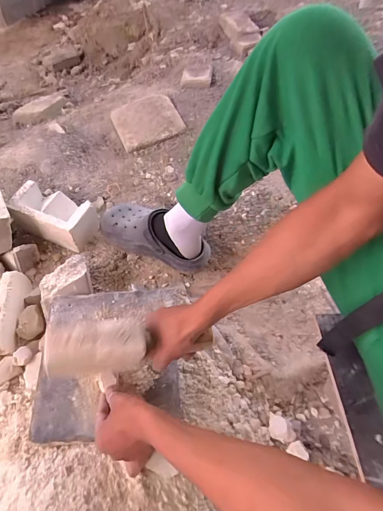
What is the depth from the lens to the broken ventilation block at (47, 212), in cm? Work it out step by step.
Edge pixels: (11, 197), (97, 234)
True size across the view ≈ 24.0 cm
Apparent size = √((97 - 11)² + (234 - 197)²) = 94 px
Focal length ≈ 310 px
Distance from the camera = focal length · true size / apparent size = 310 · 24.0 / 94 = 79.1 cm
